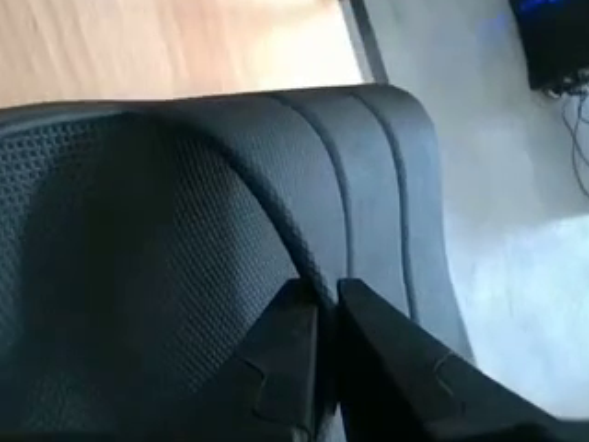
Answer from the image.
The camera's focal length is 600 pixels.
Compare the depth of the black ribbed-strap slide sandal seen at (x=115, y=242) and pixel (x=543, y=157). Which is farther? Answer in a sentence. Pixel (x=543, y=157) sits farther back.
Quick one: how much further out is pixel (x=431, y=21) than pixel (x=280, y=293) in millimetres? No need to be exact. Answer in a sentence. Pixel (x=431, y=21) is 2129 millimeters farther back.
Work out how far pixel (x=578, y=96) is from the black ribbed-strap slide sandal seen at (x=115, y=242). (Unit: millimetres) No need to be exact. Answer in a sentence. The distance is about 3073 millimeters.
